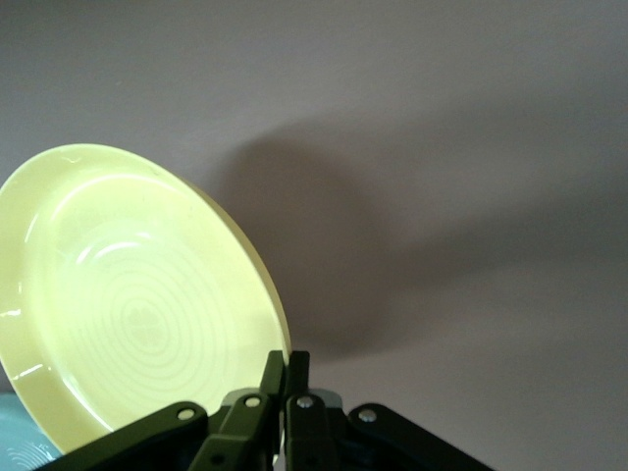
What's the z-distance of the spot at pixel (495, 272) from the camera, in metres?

Depth: 0.275 m.

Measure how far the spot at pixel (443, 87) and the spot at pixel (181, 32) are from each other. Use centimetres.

Approximately 18.9 cm.

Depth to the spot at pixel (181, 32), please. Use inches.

About 10.7 in.

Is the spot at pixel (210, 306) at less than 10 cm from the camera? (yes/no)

no

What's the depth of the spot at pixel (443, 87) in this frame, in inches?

9.8 in, roughly.

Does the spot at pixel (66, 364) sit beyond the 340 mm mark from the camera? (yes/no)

no

